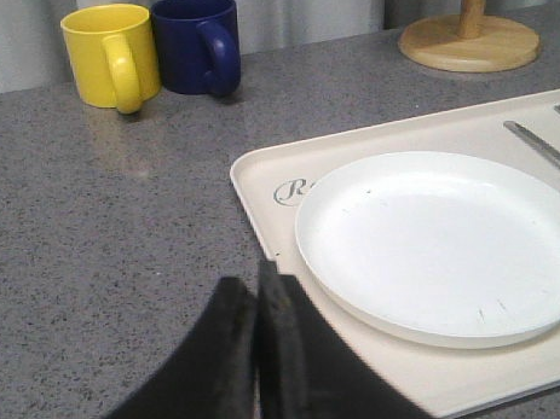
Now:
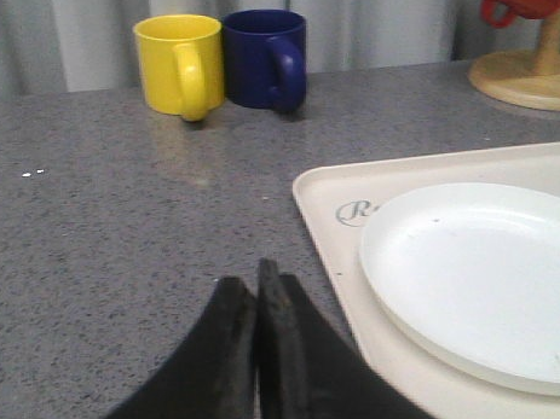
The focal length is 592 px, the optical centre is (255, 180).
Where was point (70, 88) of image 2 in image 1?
[1, 88]
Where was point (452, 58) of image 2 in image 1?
[383, 28]
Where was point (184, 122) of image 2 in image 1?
[120, 115]
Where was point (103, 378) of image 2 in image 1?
[48, 385]
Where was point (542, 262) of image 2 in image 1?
[469, 224]
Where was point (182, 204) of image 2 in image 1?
[120, 200]
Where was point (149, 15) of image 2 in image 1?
[75, 7]
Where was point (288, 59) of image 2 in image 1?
[219, 43]
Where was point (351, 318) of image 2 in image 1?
hidden
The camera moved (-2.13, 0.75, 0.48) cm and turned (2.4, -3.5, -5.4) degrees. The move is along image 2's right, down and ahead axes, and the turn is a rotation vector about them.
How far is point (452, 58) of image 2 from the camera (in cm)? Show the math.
In image 1: (383, 28)
Lens distortion: small
Without the rotation = (383, 28) rotated by (-2.4, 3.5, 5.4) degrees = (433, 66)
Shift in x = 433 - 452 = -19 px
Pixels from centre = 433 - 255 = 178 px
Depth = (focal length × move right - pixels from centre × move ahead) / shift = (592 × (-2.13) - 178 × 0.48) / (-19) = (-1260.96 - 85.44) / (-19) = -1346.4 / (-19) = 70.9 cm
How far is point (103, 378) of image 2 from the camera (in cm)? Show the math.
In image 1: (48, 385)
Lens distortion: small
Without the rotation = (48, 385) rotated by (-2.4, 3.5, 5.4) degrees = (66, 390)
Shift in x = 66 - 103 = -37 px
Pixels from centre = 66 - 255 = -189 px
Depth = (focal length × move right - pixels from centre × move ahead) / shift = (592 × (-2.13) - (-189) × 0.48) / (-37) = (-1260.96 - (-90.72)) / (-37) = -1170.24 / (-37) = 31.6 cm
